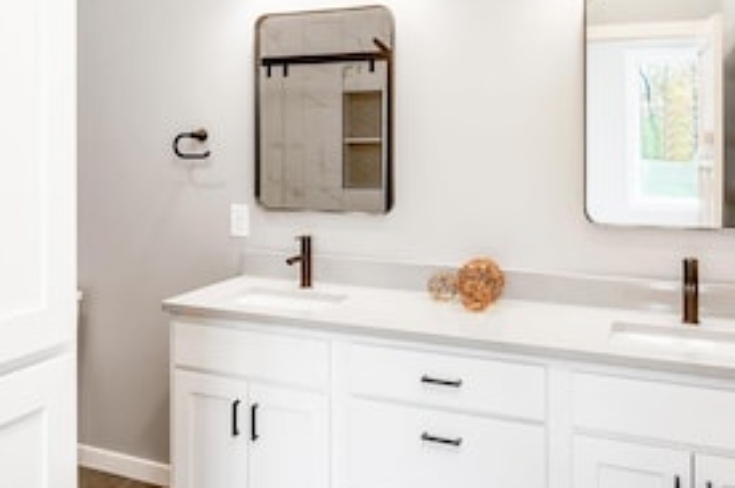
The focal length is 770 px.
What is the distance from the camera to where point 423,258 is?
2.89 metres

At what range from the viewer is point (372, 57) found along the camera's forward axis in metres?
2.88

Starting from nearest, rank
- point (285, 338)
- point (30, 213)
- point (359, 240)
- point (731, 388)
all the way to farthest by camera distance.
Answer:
point (30, 213), point (731, 388), point (285, 338), point (359, 240)

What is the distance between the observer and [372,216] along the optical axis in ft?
9.66

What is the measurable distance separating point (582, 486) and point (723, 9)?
4.87 feet

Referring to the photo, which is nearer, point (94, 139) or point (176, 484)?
point (176, 484)

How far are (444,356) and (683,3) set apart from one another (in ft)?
4.40

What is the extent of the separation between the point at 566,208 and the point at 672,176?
334mm

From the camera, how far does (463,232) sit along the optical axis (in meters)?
2.82

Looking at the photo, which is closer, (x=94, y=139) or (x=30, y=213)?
(x=30, y=213)

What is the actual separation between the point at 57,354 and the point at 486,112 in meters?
1.83

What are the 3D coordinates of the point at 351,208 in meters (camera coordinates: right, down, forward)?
(-0.07, -0.15, 2.95)

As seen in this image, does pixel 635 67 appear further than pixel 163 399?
No

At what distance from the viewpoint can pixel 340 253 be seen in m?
3.00

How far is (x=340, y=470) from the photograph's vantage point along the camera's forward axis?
2452mm

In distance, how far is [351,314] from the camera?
8.24 feet

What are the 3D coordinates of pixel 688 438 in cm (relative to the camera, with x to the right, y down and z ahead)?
(79, 48, 213)

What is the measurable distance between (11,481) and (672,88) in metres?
2.21

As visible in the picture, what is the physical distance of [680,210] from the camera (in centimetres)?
257

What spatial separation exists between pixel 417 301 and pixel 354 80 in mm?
863

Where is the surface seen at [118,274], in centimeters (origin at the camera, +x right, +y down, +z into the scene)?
(-113, 13, 336)

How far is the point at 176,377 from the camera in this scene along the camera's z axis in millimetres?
2644

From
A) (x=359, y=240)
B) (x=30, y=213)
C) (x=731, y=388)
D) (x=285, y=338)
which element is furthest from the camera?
(x=359, y=240)
